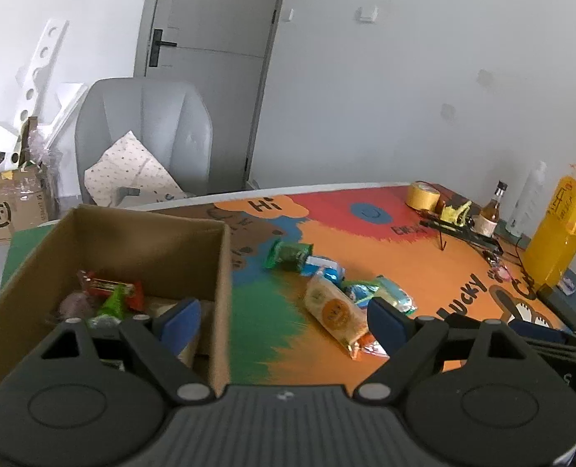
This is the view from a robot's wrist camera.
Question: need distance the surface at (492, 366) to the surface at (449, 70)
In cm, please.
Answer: 119.8 cm or so.

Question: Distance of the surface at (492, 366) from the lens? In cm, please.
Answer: The depth is 6.1 cm.

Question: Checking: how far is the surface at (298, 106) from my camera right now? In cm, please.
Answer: It's 167.5 cm away.

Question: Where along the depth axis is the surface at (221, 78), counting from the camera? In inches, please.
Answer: I'd say 69.4 in.

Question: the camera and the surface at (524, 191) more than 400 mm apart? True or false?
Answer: True

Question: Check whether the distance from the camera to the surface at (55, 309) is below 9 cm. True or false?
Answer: False

